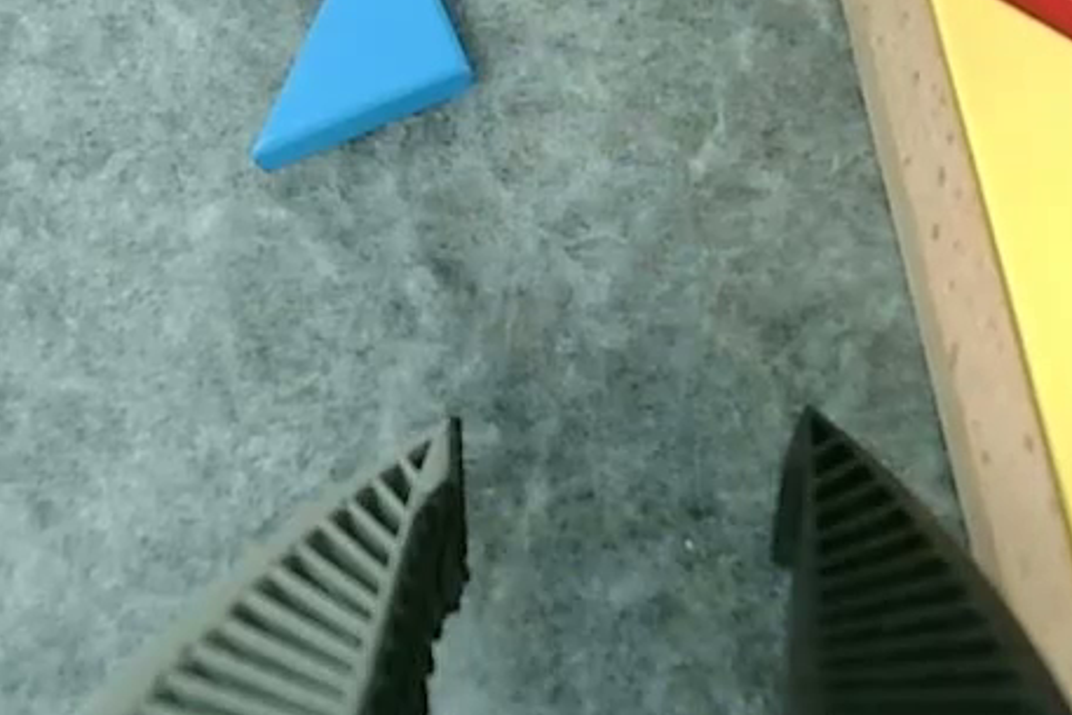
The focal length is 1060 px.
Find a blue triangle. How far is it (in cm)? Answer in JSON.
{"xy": [367, 38], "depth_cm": 15.3}
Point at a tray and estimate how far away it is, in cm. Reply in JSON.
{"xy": [899, 106], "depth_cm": 14.5}
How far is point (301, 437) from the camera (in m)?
0.15
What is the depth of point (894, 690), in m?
0.08
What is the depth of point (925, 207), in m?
0.14
